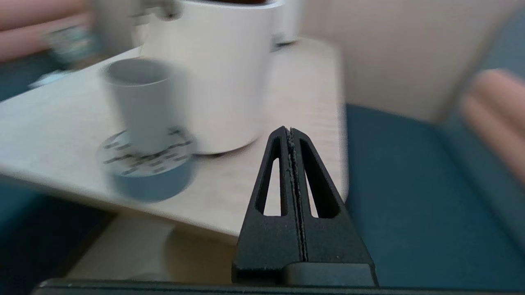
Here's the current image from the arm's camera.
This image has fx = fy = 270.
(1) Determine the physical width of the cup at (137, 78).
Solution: Approx. 7.5 cm
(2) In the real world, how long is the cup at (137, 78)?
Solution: Approx. 12.5 cm
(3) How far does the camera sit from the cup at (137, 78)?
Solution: Approx. 34.8 cm
